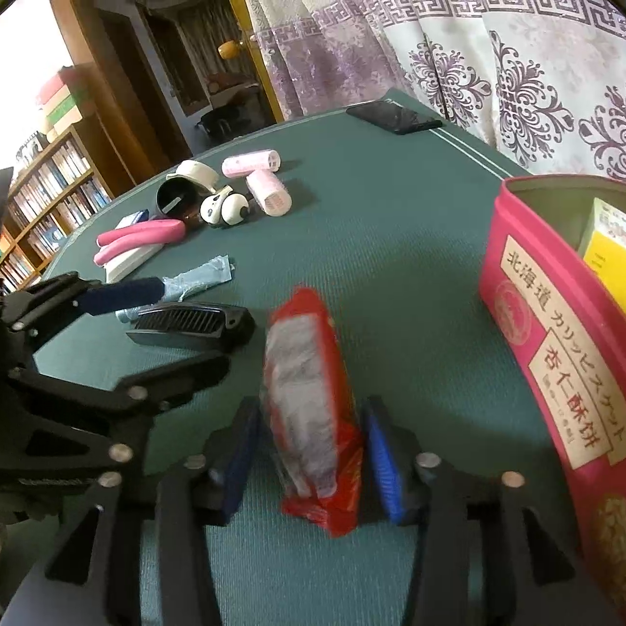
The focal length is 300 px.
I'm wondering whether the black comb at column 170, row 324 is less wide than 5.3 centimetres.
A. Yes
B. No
A.
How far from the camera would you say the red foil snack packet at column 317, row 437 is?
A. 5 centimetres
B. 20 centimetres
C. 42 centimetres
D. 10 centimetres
D.
